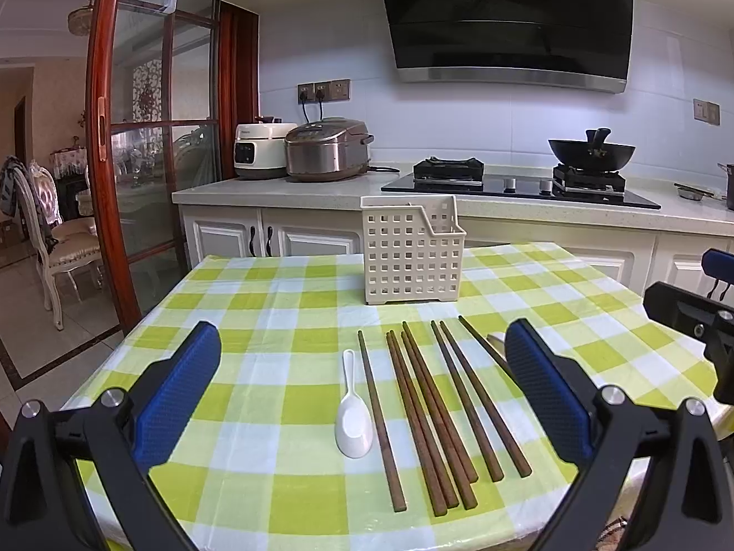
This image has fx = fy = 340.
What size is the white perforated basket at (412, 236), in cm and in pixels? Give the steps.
Actual span ≈ 16.1 cm
Opposite edges: (412, 195), (416, 300)
Span in pixels = √((416 - 412)² + (300 - 195)²) = 105 px
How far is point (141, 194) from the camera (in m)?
1.129
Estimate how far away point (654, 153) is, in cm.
102.0
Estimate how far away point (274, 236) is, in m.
1.020
